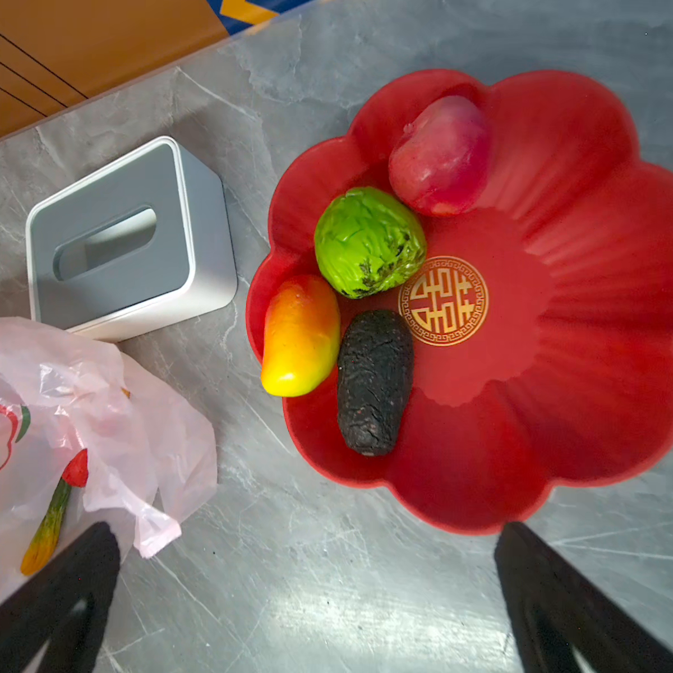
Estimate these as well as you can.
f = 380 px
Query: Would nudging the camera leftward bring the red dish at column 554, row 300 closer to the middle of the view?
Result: No.
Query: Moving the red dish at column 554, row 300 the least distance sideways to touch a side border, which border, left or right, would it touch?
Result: Right.
